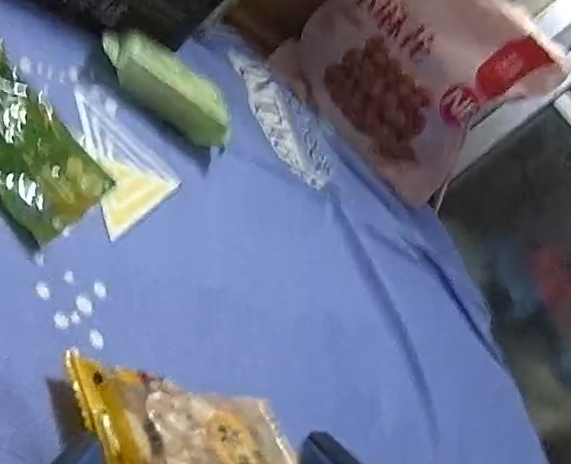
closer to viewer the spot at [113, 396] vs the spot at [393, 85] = The spot at [113, 396].
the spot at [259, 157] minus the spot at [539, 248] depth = -35 centimeters.
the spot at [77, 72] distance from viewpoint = 29 centimeters.
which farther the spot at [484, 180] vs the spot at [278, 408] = The spot at [484, 180].
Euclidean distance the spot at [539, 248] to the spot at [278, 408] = 60 centimeters.
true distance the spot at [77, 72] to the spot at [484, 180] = 64 centimeters.
